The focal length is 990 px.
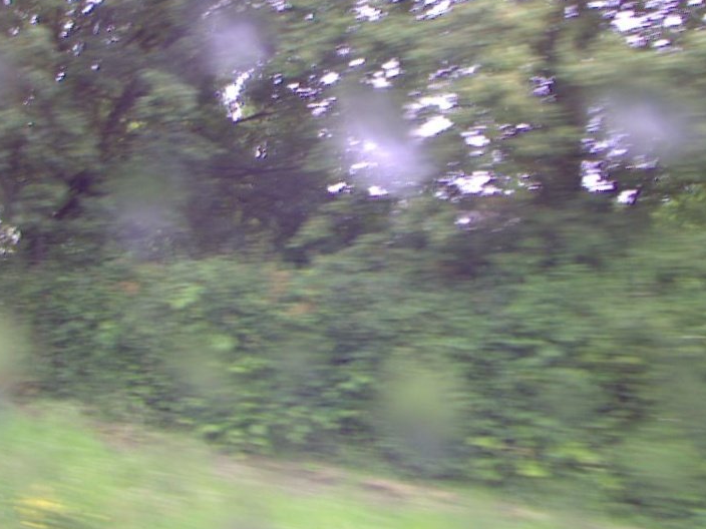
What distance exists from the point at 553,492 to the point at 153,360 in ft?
16.9

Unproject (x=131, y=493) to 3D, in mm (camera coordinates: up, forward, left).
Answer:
(-1700, 7441, 1707)

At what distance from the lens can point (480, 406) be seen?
9.84m

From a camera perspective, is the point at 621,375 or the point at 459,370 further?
the point at 459,370

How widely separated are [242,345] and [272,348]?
462mm

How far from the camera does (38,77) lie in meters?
11.3

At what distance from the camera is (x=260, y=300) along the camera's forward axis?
11536mm

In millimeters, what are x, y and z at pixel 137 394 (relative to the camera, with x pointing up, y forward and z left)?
(-1557, 12157, 2695)

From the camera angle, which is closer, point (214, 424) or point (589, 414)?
point (589, 414)

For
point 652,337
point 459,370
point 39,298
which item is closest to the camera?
point 652,337

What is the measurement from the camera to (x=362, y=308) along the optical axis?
10748 millimetres

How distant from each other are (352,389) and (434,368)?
93 cm

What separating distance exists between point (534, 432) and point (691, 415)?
1.43 meters

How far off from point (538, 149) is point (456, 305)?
6.14 feet

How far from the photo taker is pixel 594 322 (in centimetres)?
969

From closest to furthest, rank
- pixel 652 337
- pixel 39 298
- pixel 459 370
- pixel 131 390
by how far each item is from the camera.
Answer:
pixel 652 337
pixel 459 370
pixel 131 390
pixel 39 298

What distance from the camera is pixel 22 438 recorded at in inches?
301

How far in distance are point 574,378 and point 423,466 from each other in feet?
6.25

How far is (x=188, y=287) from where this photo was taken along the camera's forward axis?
12041 mm

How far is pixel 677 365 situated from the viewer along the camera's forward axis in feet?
29.7

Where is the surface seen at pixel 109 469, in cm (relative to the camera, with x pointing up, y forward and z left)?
(-153, 752, 190)

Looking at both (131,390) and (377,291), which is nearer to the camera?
(377,291)

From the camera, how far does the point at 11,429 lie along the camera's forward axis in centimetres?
800
